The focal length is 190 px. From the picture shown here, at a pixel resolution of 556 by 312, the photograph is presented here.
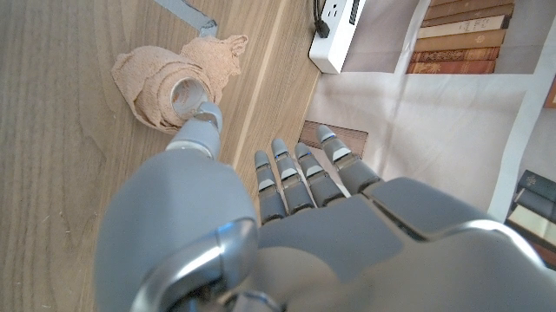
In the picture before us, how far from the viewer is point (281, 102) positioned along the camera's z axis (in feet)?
1.23

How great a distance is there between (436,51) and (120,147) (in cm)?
46.5

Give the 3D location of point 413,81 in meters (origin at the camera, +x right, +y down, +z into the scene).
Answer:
(0.238, -0.123, 0.329)

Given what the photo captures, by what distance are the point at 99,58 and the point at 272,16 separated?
227 mm

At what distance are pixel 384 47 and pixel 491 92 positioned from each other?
17.4 cm

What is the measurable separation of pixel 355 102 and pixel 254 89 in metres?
0.21

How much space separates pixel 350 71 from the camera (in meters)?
0.40

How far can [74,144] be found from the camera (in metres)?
0.18

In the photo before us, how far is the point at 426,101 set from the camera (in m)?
0.32

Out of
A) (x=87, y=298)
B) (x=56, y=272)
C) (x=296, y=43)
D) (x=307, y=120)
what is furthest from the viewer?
(x=307, y=120)

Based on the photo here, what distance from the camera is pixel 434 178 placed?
30.3cm

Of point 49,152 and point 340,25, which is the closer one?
point 49,152

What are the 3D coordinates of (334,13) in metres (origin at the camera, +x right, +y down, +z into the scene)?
(0.111, -0.247, 0.352)

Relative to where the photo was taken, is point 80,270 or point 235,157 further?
point 235,157

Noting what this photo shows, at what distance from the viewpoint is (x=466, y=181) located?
28.1cm

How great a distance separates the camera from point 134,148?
21.6cm

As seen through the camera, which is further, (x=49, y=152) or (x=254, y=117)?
(x=254, y=117)

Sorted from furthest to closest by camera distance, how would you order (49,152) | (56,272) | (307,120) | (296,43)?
(307,120)
(296,43)
(56,272)
(49,152)

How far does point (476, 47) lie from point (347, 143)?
0.22 meters

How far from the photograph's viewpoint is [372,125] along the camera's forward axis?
0.36 meters

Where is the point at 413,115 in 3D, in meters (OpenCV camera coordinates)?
(0.236, -0.069, 0.324)

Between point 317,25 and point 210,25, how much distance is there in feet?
0.65

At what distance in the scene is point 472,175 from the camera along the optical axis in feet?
0.91
